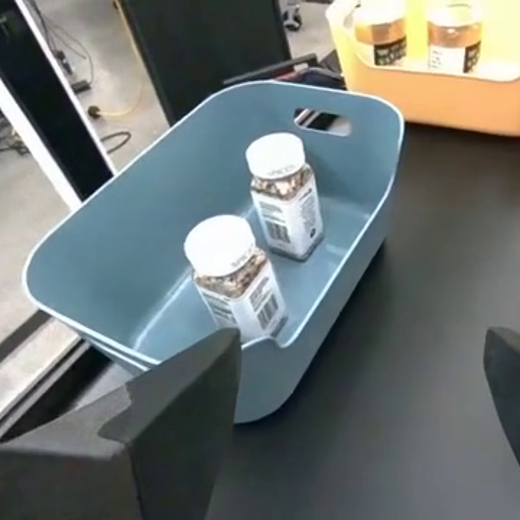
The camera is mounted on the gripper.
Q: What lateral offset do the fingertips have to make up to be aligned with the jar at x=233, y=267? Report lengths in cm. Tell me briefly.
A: Looks like 6.9 cm left.
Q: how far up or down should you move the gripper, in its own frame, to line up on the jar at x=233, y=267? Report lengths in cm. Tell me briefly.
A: Move 5.1 cm down.
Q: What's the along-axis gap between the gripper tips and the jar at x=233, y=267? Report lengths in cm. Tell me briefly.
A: The jar at x=233, y=267: 18.9 cm.
